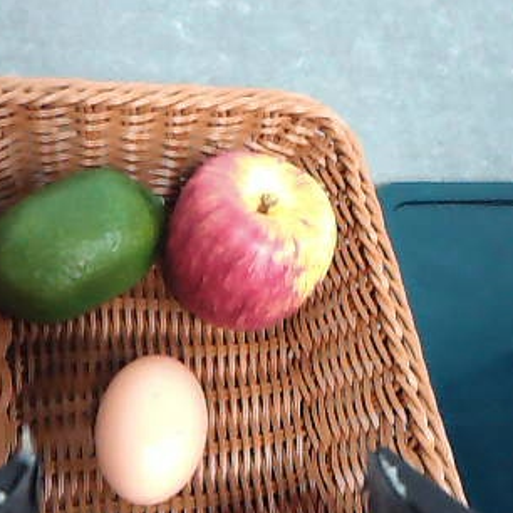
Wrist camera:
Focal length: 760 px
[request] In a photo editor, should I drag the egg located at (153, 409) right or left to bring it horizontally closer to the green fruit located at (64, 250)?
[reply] Left
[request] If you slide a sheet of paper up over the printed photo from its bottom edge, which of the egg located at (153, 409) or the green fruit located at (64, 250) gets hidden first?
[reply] The egg
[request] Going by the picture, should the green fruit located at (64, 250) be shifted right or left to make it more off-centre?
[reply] Left
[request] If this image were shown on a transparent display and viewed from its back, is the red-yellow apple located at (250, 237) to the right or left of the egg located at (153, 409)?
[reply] Left
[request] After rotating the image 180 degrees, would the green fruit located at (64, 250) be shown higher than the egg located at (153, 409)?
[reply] No
